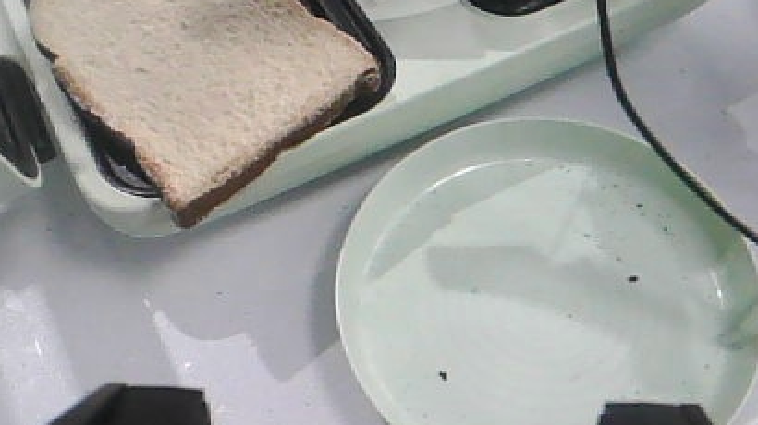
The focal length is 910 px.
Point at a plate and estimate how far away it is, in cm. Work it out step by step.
Location: (531, 272)
Edges: (363, 389), (717, 216)
Size in pixels = sqrt((717 - 363)**2 + (389 - 216)**2) = 394 px
True size ~ 18.5 cm
Depth = focal length * true size / size in pixels = 910 * 18.5 / 394 = 42.7 cm
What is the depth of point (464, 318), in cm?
41.5
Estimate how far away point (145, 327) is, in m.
0.414
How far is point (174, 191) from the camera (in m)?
0.354
